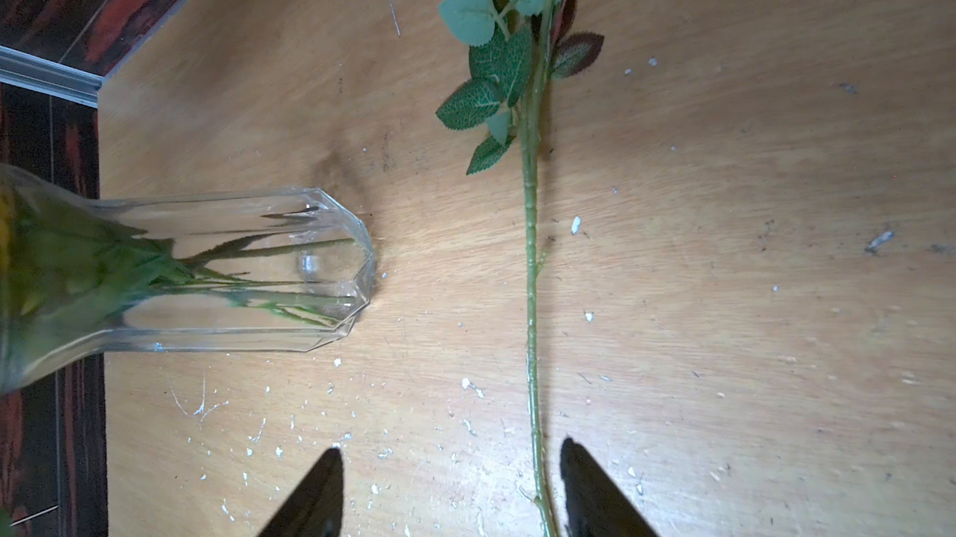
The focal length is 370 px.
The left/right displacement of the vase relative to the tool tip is 12.3cm left.
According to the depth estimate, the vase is 19.6cm from the camera.
